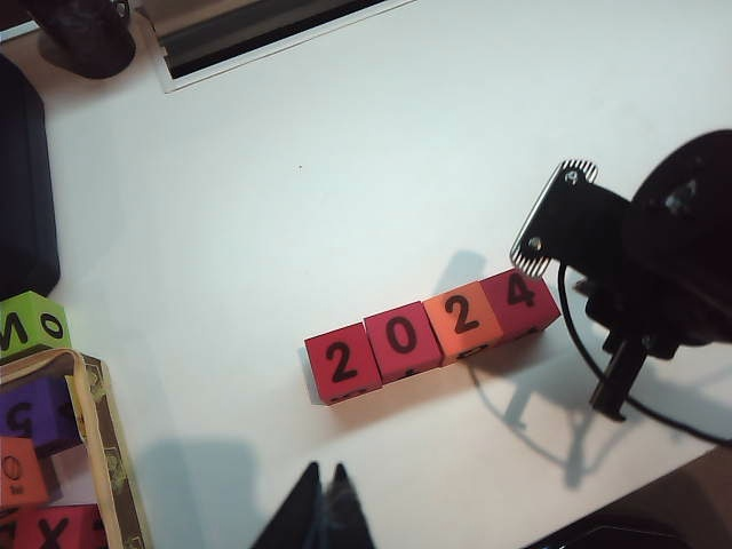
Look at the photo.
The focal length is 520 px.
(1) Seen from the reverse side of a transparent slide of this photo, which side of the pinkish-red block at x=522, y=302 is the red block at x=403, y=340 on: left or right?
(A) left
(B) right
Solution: B
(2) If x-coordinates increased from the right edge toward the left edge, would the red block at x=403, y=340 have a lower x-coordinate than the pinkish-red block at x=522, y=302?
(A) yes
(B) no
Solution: B
